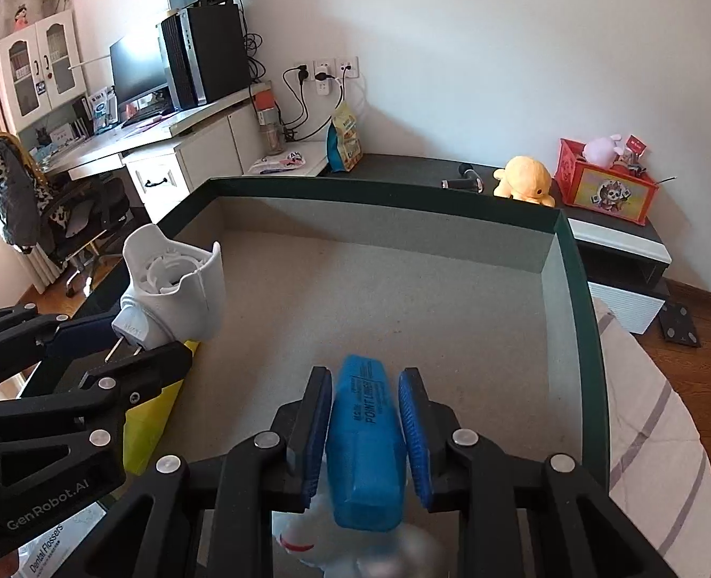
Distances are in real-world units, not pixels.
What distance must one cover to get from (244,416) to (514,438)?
138 millimetres

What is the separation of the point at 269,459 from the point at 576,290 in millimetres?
154

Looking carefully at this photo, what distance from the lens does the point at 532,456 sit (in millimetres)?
125

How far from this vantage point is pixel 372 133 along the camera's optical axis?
44.45 inches

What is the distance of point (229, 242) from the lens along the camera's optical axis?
0.269m

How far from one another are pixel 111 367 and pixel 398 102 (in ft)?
3.842

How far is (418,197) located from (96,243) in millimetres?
1956

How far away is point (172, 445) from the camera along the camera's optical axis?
14.4 cm

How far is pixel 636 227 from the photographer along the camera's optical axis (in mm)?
754

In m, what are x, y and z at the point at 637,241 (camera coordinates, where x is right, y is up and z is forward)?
(0.847, 0.151, 0.710)

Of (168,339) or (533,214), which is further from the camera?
(533,214)

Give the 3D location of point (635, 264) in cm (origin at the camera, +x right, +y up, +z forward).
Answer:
(88.1, 8.4, 75.8)

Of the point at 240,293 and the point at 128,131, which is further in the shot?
the point at 128,131

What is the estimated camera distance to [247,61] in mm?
966

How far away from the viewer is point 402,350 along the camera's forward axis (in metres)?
0.180

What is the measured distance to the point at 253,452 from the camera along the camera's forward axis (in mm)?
69

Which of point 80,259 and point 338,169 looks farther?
point 80,259

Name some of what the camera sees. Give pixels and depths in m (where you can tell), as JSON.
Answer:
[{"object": "blue highlighter", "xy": [366, 438], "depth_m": 0.090}, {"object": "striped cloth", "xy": [646, 411]}]
